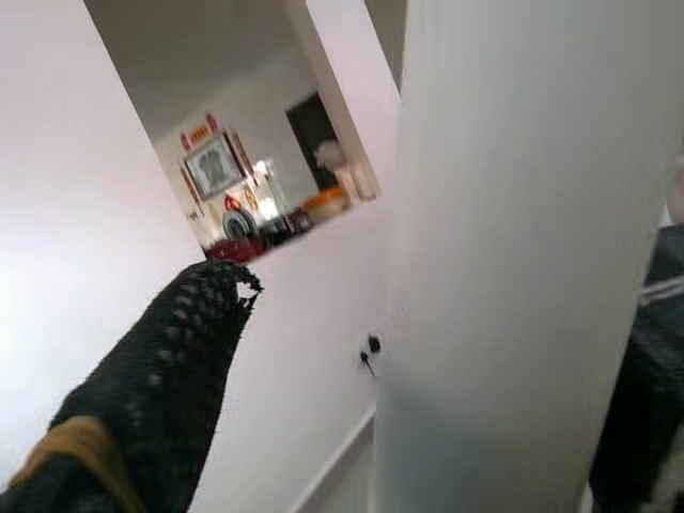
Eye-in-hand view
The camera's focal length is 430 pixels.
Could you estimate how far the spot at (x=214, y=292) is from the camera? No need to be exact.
Approximately 7 cm.
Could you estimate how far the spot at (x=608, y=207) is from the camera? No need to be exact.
Approximately 4 cm.
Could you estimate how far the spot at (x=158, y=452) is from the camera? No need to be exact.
Approximately 6 cm.
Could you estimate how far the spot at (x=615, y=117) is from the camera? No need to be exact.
Approximately 4 cm.
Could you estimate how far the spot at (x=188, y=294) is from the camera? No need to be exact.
Approximately 7 cm.
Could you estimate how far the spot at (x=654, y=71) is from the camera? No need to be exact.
Approximately 3 cm.
